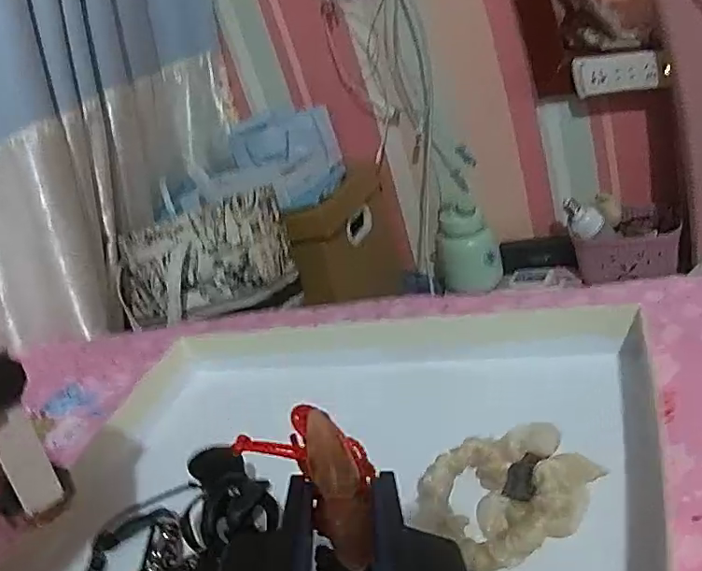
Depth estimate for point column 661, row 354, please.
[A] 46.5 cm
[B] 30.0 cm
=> [B]
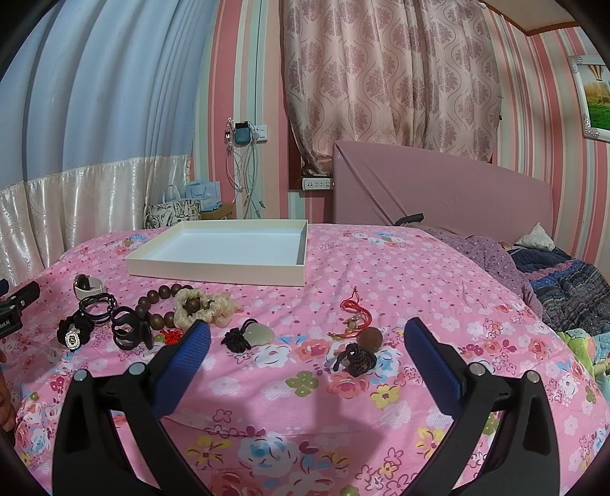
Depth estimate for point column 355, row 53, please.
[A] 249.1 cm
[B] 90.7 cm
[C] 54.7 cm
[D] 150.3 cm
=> [B]
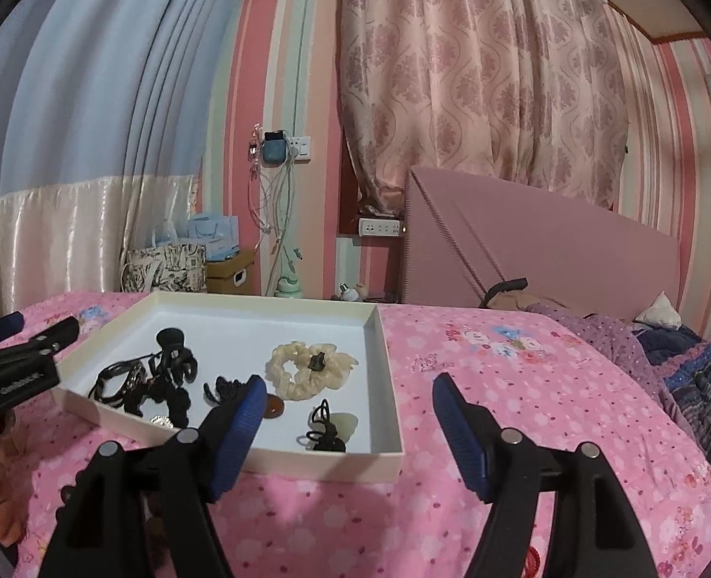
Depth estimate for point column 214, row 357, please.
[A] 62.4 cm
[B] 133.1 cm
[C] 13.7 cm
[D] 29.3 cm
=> [D]
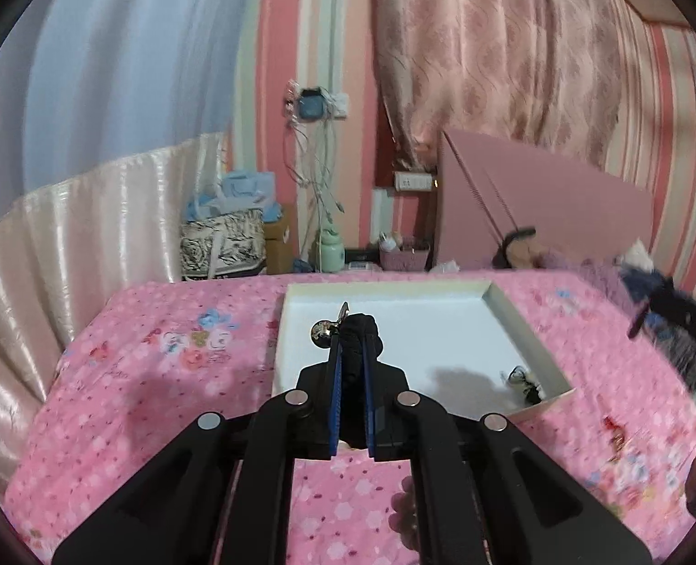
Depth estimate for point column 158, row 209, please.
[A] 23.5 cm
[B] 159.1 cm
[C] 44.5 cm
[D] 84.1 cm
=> [C]
